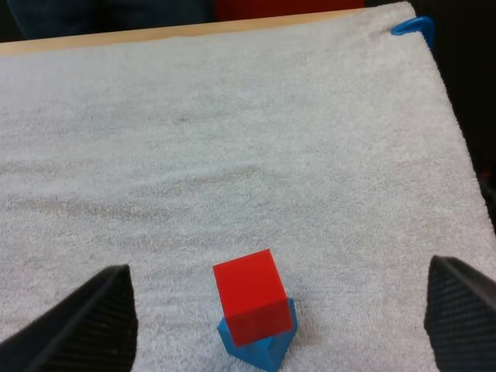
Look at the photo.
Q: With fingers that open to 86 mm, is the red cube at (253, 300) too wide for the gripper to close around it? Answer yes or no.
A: No.
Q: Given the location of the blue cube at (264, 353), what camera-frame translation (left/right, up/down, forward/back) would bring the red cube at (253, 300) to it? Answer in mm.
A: 7 to the right, 39 down, 22 forward
